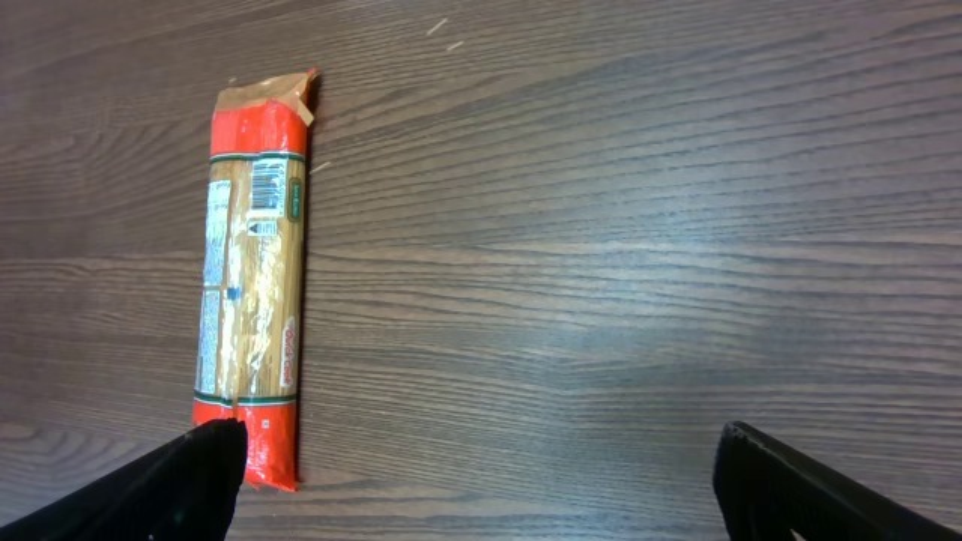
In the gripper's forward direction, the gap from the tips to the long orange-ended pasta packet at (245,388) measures 0.209 metres.
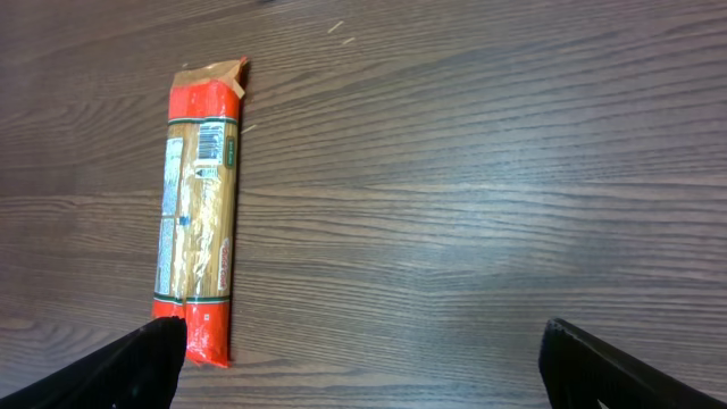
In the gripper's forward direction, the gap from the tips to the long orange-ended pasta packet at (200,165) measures 0.278 metres.
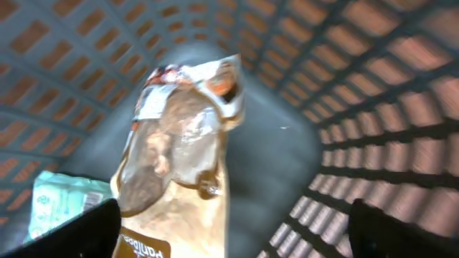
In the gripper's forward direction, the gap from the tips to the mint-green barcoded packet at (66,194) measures 0.120 metres.
